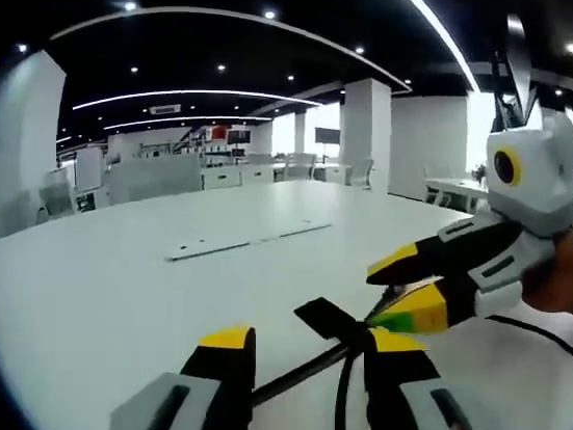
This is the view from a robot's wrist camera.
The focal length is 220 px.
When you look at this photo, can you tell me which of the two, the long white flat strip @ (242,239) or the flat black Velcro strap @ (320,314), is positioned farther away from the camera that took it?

The long white flat strip

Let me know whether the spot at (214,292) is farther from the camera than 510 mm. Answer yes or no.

No

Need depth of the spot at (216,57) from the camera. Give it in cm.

About 303.0 cm

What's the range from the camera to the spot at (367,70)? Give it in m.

About 3.472 m

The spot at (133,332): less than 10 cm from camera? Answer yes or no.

No

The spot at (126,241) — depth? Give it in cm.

About 33.2 cm

